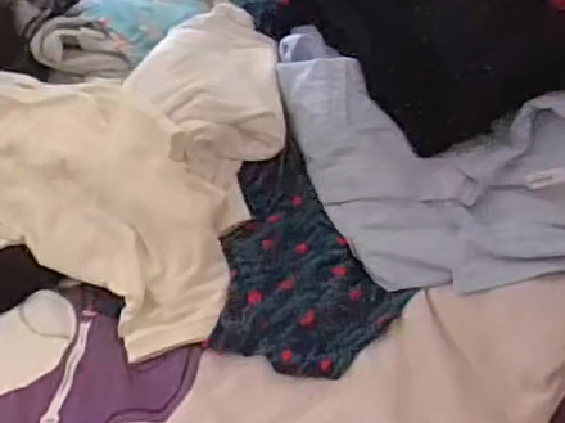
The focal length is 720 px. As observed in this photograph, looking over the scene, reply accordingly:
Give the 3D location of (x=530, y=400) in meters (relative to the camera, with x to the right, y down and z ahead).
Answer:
(0.184, 0.139, 0.526)

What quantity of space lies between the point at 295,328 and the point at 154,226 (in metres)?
0.154

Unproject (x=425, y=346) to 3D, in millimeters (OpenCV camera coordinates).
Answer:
(114, 106, 568)

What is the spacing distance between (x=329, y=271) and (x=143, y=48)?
1.047ft

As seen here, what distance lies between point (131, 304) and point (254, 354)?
12.3 centimetres

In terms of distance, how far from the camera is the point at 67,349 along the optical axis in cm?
64.8

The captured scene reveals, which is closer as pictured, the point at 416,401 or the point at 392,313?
the point at 416,401

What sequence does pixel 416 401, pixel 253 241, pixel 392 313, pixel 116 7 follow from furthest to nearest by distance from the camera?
pixel 116 7, pixel 253 241, pixel 392 313, pixel 416 401

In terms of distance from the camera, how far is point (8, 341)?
0.669 metres

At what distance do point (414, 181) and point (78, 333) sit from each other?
32.6cm

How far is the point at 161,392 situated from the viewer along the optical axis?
0.599 m

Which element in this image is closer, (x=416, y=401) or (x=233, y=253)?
(x=416, y=401)

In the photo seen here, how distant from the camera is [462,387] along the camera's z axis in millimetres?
539

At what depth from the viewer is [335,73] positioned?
669 millimetres

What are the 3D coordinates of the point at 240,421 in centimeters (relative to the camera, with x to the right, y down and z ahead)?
(-3.0, 15.7, 56.1)

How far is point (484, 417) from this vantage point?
52.1 cm

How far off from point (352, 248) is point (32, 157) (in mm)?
304

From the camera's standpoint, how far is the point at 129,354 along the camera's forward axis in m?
0.631

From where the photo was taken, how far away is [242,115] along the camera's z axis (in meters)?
0.668

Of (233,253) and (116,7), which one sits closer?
(233,253)

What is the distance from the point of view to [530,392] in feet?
1.733

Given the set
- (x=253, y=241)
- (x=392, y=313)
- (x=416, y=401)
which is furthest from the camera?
(x=253, y=241)

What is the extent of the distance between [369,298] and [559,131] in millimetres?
231
